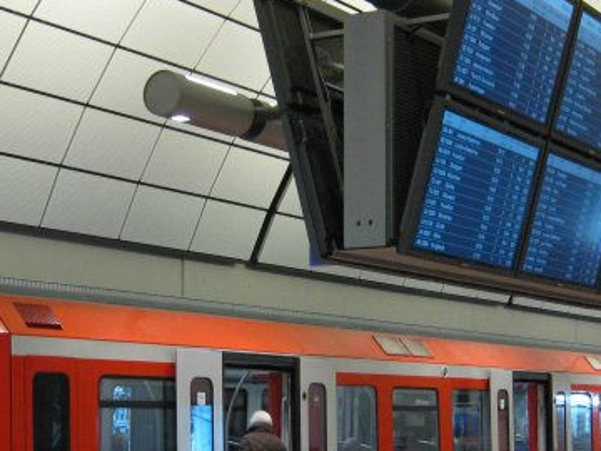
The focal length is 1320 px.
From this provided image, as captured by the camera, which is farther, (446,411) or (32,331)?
(446,411)

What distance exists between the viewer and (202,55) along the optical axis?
60.8 ft

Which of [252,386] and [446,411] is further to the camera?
[446,411]

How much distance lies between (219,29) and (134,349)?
26.2 feet

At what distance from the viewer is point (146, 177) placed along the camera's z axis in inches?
741

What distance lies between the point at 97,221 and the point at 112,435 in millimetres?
7831

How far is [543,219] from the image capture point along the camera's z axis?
350 inches

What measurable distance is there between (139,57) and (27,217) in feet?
8.48

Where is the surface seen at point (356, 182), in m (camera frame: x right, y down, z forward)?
(0.30, -0.23, 7.20)

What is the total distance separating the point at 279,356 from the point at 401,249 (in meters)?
6.15

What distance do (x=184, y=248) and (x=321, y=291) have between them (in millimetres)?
3770

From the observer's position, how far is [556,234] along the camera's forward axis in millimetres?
9075

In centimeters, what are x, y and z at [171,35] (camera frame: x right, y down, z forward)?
(-173, -252, 1773)

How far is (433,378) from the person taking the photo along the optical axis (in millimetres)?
16003

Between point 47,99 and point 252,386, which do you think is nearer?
point 252,386

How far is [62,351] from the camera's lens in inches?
410

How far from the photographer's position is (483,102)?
784 centimetres

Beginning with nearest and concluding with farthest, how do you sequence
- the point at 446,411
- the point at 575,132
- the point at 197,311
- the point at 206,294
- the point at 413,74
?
the point at 413,74, the point at 575,132, the point at 197,311, the point at 446,411, the point at 206,294

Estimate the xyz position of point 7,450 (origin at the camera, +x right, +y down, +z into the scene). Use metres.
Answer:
(-2.19, 1.68, 9.68)

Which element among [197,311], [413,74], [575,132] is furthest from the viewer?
[197,311]

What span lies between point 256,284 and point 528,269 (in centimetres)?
1296

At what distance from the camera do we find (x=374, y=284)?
24.2 m

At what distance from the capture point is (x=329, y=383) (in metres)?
14.0
